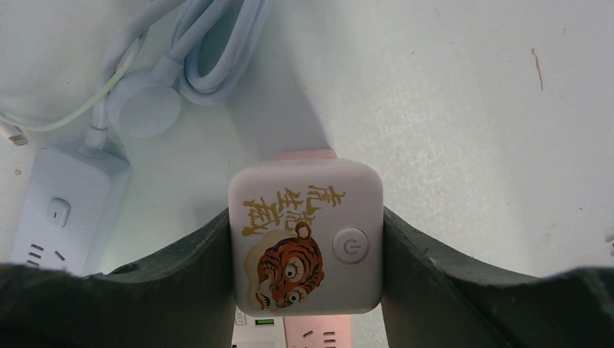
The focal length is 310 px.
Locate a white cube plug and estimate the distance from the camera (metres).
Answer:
[305,235], 0.109 metres

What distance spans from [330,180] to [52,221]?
0.601 feet

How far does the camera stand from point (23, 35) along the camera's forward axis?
0.597 ft

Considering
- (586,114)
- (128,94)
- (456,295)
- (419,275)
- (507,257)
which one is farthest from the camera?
(507,257)

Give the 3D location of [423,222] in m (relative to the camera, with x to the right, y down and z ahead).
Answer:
(0.079, 0.032, 0.214)

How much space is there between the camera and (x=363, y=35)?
0.181m

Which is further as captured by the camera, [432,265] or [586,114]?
[586,114]

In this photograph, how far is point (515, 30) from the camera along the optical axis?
179mm

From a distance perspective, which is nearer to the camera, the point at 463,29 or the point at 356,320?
the point at 463,29

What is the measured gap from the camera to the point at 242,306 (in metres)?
0.114

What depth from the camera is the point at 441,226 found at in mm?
215

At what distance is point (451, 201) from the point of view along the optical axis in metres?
0.210

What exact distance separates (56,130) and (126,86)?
0.254 ft

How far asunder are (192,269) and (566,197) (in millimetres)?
240

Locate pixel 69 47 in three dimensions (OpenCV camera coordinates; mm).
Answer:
(-143, -76, 184)

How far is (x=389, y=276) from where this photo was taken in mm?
117

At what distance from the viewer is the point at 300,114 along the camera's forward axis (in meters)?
0.194

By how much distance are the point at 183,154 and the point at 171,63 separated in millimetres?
61
